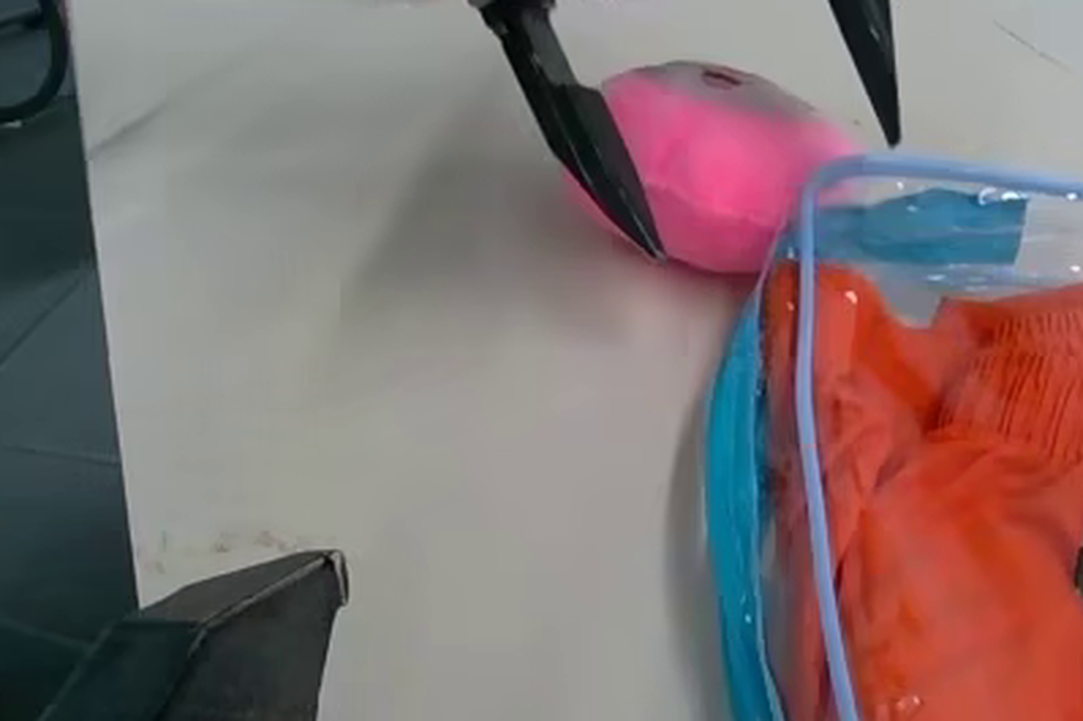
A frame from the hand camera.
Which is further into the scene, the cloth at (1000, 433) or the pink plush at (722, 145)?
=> the pink plush
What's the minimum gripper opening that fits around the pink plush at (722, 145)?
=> 65 mm
